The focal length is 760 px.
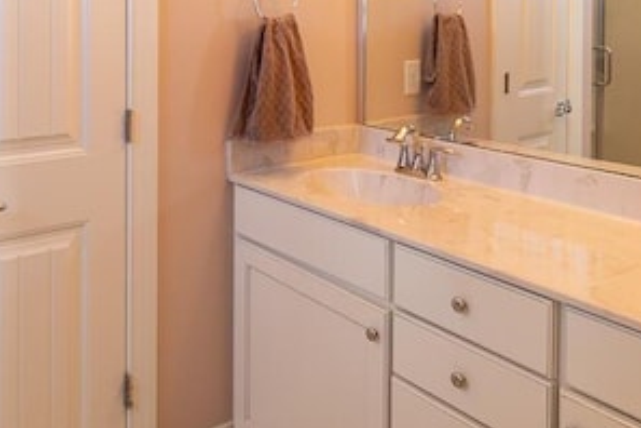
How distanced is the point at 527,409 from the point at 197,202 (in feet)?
3.67

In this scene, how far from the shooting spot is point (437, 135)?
2.27 m

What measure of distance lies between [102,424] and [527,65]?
4.80 ft

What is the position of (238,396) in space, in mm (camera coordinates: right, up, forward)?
(-243, -534, 2186)

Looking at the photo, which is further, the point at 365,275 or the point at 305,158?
the point at 305,158

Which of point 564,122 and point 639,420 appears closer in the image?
point 639,420

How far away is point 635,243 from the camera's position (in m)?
1.57

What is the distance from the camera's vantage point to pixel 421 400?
5.10 feet

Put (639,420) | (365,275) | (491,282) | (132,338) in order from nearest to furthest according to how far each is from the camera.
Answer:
(639,420), (491,282), (365,275), (132,338)

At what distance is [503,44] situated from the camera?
2.10m

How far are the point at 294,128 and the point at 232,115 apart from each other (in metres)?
0.19

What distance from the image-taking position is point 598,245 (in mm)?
1553

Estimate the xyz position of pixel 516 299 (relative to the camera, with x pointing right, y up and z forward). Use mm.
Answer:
(334, -148, 1332)

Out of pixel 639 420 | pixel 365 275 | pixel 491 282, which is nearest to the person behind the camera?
pixel 639 420

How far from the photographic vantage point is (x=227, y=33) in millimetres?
2113

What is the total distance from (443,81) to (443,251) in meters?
0.94

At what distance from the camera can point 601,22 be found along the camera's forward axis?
6.02ft

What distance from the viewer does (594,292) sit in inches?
49.2

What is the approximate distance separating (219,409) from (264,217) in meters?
0.63

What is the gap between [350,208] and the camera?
5.90 ft

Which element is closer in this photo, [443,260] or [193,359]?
[443,260]

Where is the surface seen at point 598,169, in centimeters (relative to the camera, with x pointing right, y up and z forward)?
(64, 10, 182)

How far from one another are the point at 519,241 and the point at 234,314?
37.0 inches
